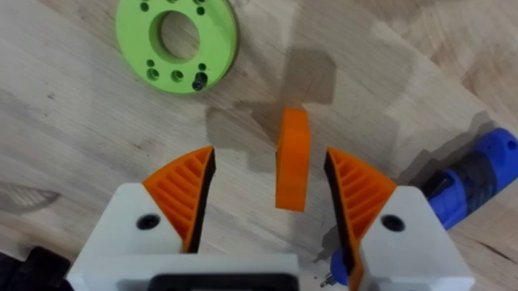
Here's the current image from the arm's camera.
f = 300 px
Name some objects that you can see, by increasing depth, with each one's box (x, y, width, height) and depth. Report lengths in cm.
black screw: [381, 214, 24, 18], 9.7 cm
black screw: [137, 213, 23, 17], 9.9 cm
orange plastic block: [276, 108, 35, 104], 20.9 cm
green plastic ring: [117, 0, 120, 94], 21.5 cm
black screw: [193, 72, 15, 19], 22.6 cm

